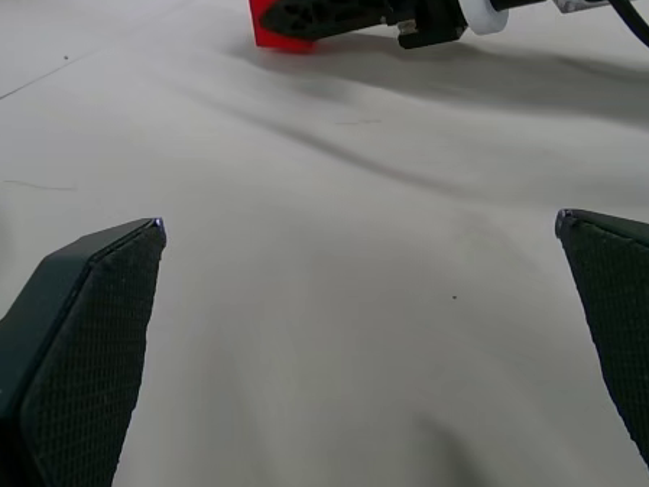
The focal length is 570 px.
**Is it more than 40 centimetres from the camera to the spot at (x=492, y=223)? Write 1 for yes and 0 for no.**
0

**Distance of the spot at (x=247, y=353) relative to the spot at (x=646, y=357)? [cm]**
10 centimetres

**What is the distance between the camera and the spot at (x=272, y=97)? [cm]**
26 centimetres

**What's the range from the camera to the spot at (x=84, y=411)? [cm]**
7 centimetres

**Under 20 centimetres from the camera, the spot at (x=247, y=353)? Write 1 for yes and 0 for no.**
1

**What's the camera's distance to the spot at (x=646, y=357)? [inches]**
3 inches

